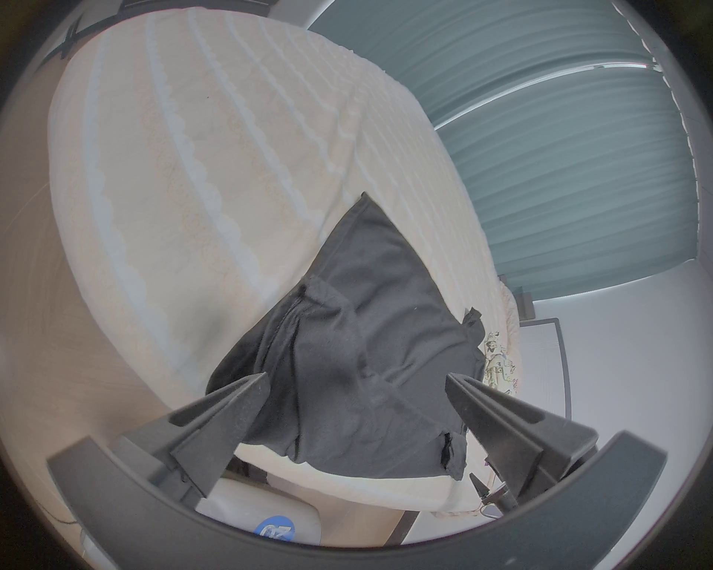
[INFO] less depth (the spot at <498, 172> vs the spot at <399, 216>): the spot at <399, 216>
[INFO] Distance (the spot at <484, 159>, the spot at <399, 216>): 1.423 m
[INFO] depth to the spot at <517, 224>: 1.229 m
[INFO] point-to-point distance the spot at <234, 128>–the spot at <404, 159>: 0.389 m
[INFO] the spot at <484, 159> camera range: 1.093 m
